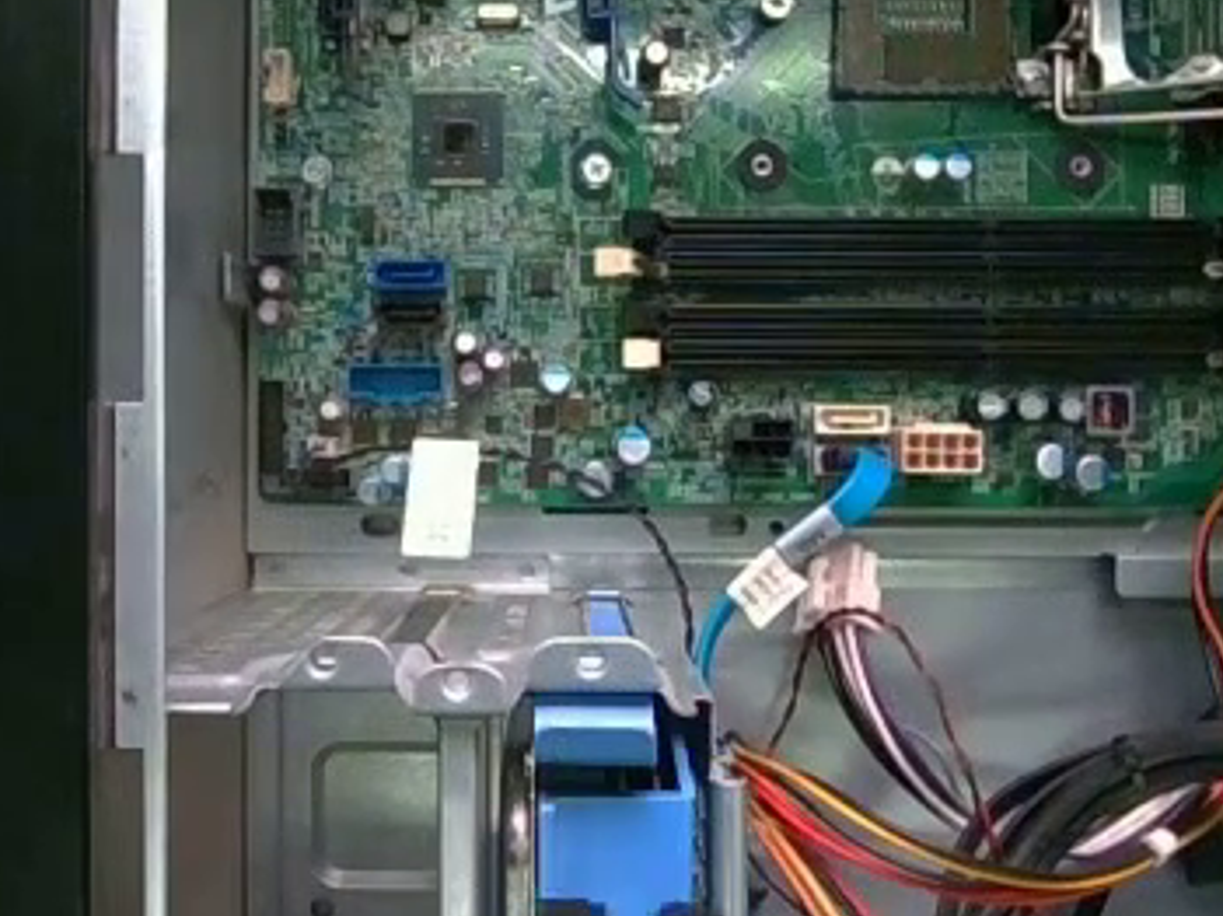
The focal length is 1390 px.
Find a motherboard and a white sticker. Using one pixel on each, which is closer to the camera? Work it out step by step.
Motherboard: pixel (784, 33), depth ≈ 32.5 cm
White sticker: pixel (435, 501), depth ≈ 26.8 cm
Compare the depths: 26.8 < 32.5
Closer: white sticker
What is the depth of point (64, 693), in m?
0.171
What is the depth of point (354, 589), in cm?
33.4
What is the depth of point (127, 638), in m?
0.177
